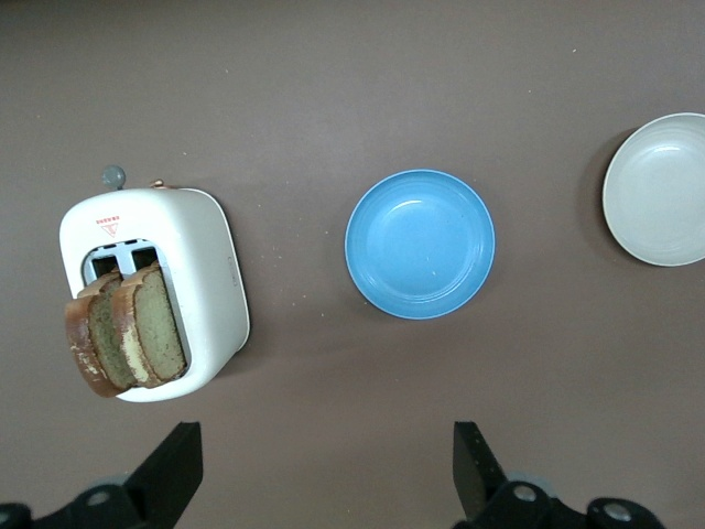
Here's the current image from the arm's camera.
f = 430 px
**Question:** Along the line the hand is pointing, how far ahead of the fingertips does the blue plate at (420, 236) lie?
**Answer:** About 42.3 cm.

**Question:** How far away is the brown crust at (77, 311) from the hand's fingertips?
**Answer:** The fingertips are 30.9 cm from the brown crust at (77, 311).

**Question:** the move, not forward, that aims the claw at the blue plate?
**Answer:** 9.7 cm right and 7.0 cm up should do it.

**Question:** gripper cam: up or down to line up with the toaster?
**Answer:** Up from the camera's view.

